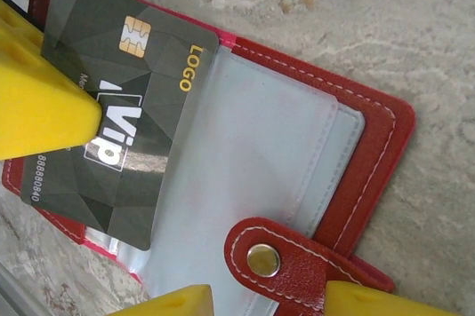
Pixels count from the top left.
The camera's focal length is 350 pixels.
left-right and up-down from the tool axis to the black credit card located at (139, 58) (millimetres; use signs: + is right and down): -42, -56
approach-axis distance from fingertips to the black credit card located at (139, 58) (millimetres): 47
